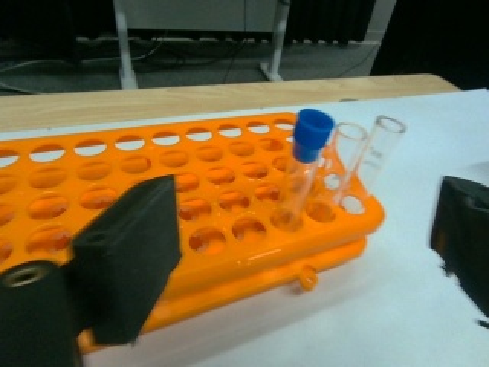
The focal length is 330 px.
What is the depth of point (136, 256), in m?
0.07
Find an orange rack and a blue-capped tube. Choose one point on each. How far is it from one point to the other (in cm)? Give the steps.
Orange rack: at (35, 185), depth ≈ 17.8 cm
Blue-capped tube: at (314, 126), depth ≈ 14.1 cm
Gap across the image ≈ 14.8 cm
Depth gap = 17.8 − 14.1 = 3.7 cm
Straight-line distance = √(gap across the image² + depth gap²) = √(14.8² + 3.7²) = 15.3 cm
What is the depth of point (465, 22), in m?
1.12
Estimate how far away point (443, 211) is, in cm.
9.2
